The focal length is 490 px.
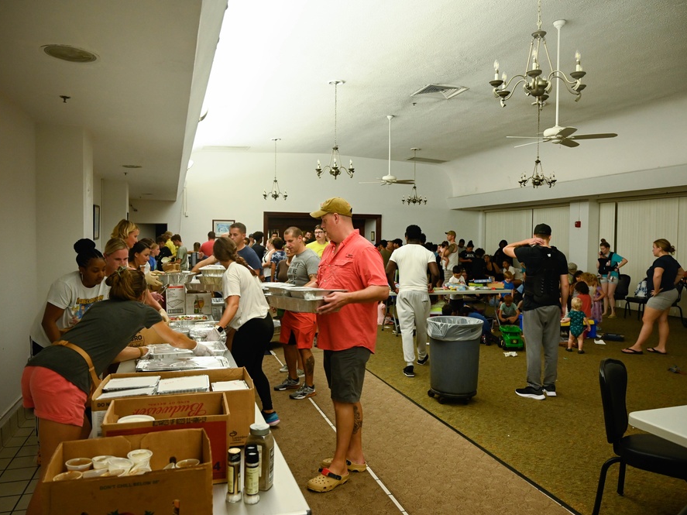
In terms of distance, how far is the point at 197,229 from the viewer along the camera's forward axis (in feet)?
46.8

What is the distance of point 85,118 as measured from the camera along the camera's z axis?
4.53 metres

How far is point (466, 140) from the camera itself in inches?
501

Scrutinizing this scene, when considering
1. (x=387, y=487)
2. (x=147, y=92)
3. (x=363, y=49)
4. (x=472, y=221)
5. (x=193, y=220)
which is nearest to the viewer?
(x=387, y=487)

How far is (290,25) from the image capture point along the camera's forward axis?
5.83 m

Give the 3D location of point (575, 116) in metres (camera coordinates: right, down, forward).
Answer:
(4.89, -2.98, 10.50)

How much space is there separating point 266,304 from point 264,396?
712mm

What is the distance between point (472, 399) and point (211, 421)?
3744mm

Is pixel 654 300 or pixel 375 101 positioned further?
pixel 375 101

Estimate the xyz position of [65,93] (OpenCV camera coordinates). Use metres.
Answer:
(-2.08, -1.23, 3.67)

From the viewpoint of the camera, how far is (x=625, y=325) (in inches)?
372

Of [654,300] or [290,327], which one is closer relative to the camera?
[290,327]

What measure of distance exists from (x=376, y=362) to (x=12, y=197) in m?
4.27

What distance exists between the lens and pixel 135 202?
1439 cm

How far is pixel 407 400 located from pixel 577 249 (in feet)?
32.0

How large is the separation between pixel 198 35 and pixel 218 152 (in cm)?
1204

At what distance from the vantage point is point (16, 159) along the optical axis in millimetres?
4079

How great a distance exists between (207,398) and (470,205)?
14.9m

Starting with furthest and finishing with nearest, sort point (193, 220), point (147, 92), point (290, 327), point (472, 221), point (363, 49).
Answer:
point (472, 221) → point (193, 220) → point (363, 49) → point (290, 327) → point (147, 92)

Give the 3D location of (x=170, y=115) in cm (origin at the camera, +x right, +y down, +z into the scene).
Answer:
(-156, -127, 442)

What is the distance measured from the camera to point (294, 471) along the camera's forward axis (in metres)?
3.23

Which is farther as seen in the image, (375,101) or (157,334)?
(375,101)

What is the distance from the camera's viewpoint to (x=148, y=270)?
486cm
